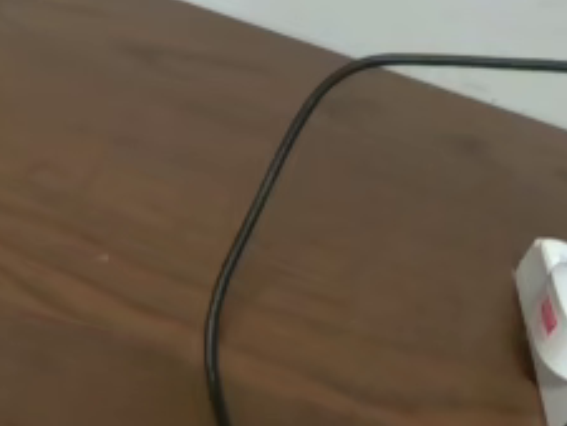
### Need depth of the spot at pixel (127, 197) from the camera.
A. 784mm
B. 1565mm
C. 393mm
C.

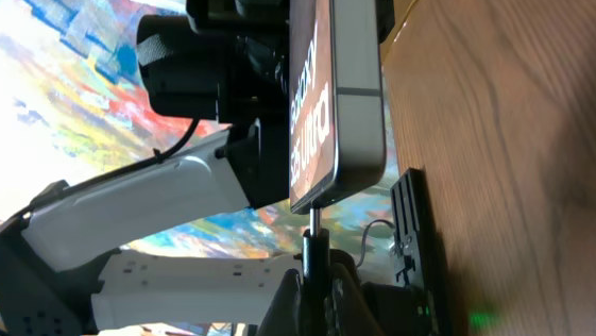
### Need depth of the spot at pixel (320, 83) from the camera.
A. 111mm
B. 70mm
B.

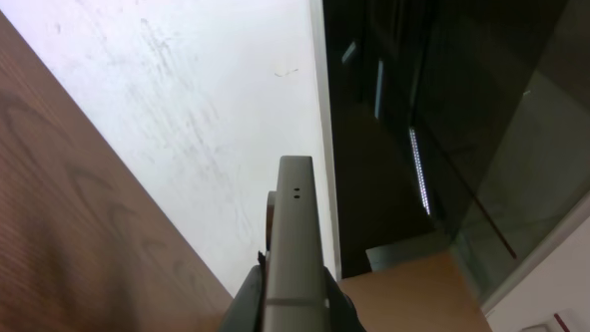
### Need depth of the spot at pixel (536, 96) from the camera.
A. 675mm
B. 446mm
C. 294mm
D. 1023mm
D.

